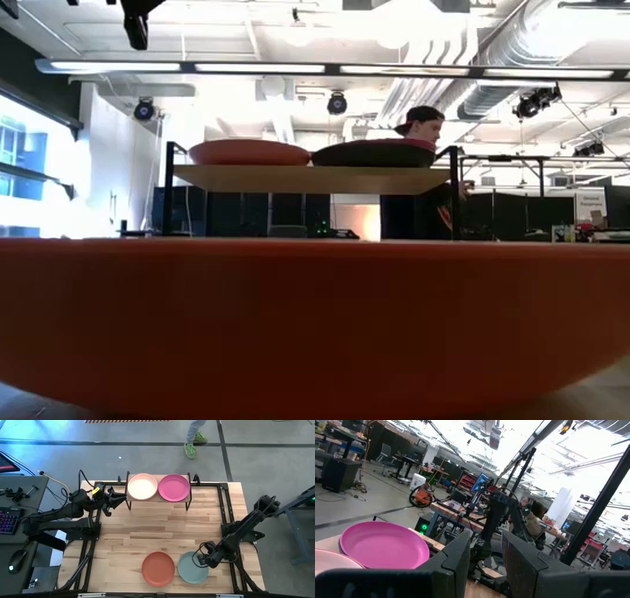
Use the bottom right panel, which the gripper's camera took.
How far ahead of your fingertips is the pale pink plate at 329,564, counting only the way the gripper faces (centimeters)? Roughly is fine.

12 cm

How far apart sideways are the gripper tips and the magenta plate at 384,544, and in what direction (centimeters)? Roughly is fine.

24 cm left

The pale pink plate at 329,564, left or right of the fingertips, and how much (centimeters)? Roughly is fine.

25 cm left

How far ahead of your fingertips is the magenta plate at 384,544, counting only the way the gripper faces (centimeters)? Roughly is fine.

25 cm

